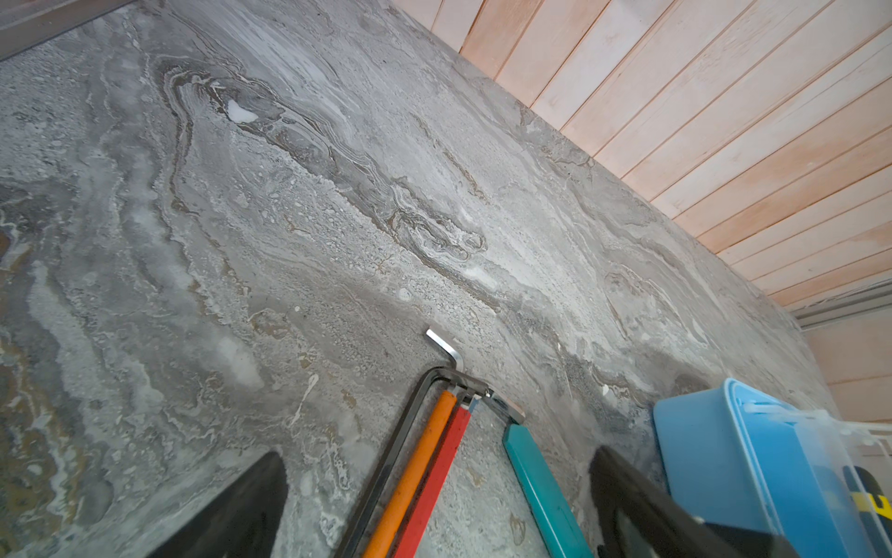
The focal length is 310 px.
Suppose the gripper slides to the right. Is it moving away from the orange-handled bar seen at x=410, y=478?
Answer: yes
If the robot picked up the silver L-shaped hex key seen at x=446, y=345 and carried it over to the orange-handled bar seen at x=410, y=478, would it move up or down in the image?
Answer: down
